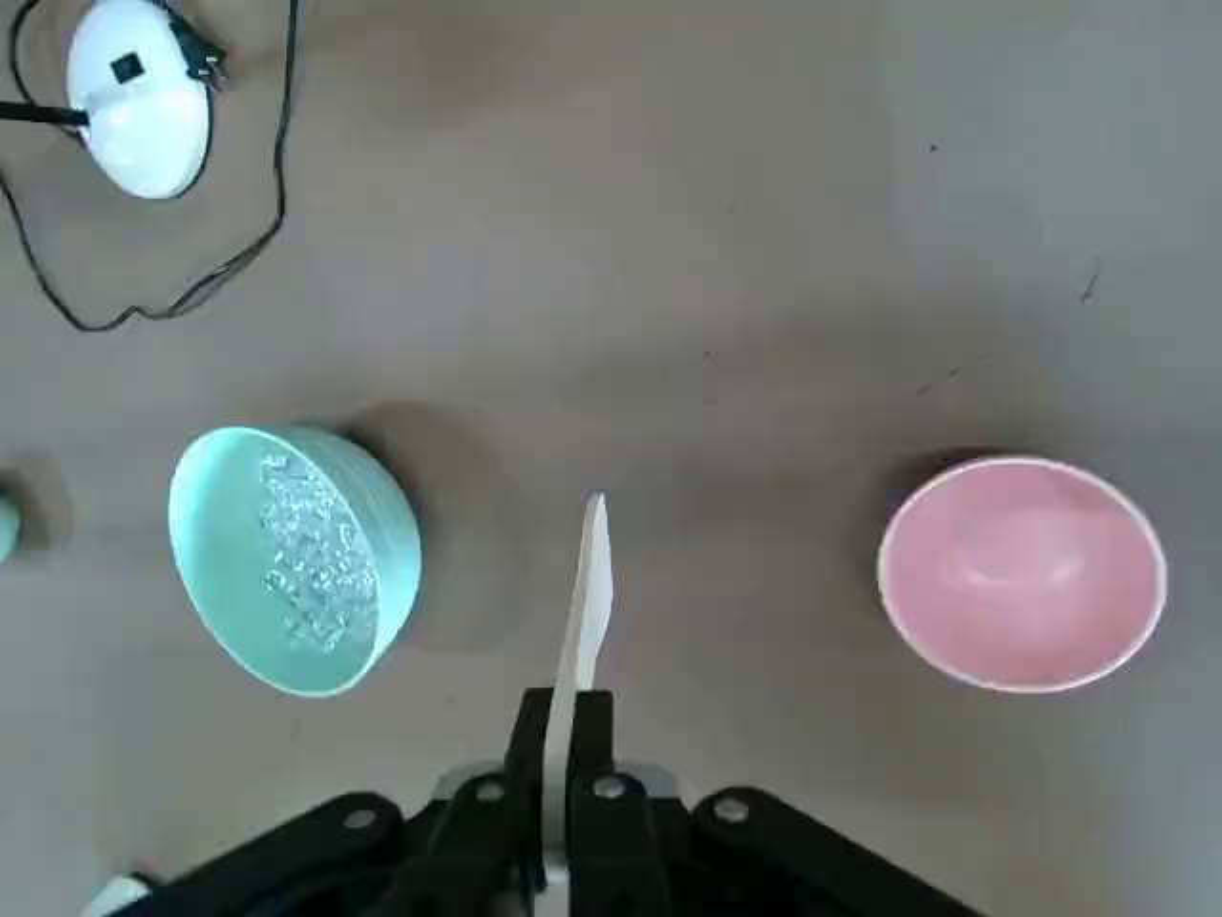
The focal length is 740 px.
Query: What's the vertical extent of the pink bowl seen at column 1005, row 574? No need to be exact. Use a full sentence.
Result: The pink bowl seen at column 1005, row 574 stands 2 in high.
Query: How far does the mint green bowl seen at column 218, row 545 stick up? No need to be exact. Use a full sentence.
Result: As it sits, the mint green bowl seen at column 218, row 545 is 4 in tall.
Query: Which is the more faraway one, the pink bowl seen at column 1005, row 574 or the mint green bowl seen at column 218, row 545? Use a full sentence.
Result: Of the pink bowl seen at column 1005, row 574 and the mint green bowl seen at column 218, row 545, the camera is farther from the mint green bowl.
